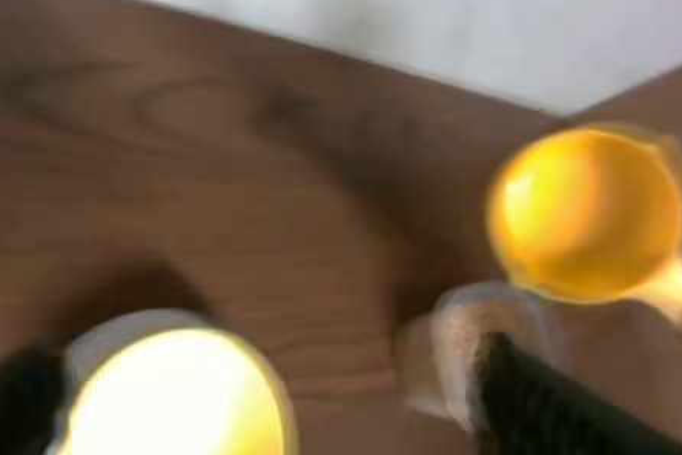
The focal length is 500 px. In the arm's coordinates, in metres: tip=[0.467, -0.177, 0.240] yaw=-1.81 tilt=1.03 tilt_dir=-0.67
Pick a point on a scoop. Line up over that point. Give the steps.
Scoop: at (598, 192)
Where the gripper would land: (18, 401)
Offset right in the image ≈ 0.151 m
Offset up in the image ≈ 0.075 m
Image right, in the arm's axes = (cos(yaw), sin(yaw)) = (cos(-1.81), sin(-1.81)) = (-0.237, -0.972)
Image up, in the arm's axes = (-sin(yaw), cos(yaw)) = (0.972, -0.237)
Move = offset right × image right + offset up × image up = 0.151 × (-0.237, -0.972) + 0.075 × (0.972, -0.237) = (0.037, -0.165) m
New position = tip + move = (0.467, -0.177) + (0.037, -0.165) = (0.504, -0.342) m
Length of the move = √(0.037² + (-0.165)²) = 0.169 m
Lined up before the move (within 0.02 m)? 0.169 ≥ 0.02, so no
